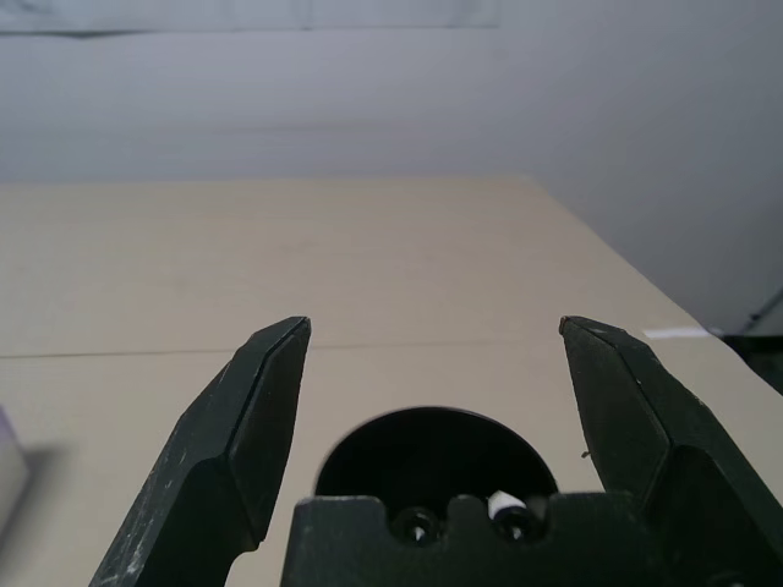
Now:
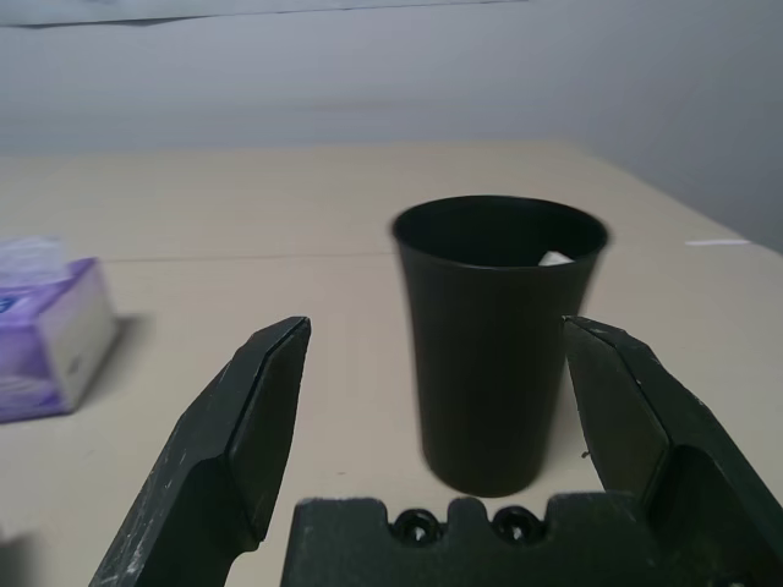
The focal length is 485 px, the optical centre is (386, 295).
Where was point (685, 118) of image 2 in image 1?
[644, 153]
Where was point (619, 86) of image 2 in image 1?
[581, 122]
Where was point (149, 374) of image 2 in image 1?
[63, 547]
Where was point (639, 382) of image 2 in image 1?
on the gripper
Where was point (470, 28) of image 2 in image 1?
[432, 63]
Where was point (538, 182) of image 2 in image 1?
[499, 242]
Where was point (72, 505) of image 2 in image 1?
out of view
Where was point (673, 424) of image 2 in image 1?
on the gripper
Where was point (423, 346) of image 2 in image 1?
out of view
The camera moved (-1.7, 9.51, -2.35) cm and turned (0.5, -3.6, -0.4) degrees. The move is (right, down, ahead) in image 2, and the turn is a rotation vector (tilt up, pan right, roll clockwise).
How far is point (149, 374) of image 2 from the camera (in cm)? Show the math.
Match in image 1: (63, 547)
Lens distortion: small
Without the rotation = (63, 547) rotated by (-0.5, 3.6, 0.4) degrees = (102, 540)
Parallax in y = 540 − 374 = 166 px
Pixels from centre = 540 − 295 = 245 px
Depth = (focal length × move down − pixels from centre × move ahead) ÷ parallax = (485 × 9.51 − 245 × (-2.35)) ÷ 166 = (4612.35 − (-575.75)) ÷ 166 = 5188.1 ÷ 166 = 31.3 cm
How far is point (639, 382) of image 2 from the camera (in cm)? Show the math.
Match in image 1: it moves with the camera, so can't triangulate
Depth by eye ≈ 9.0 cm
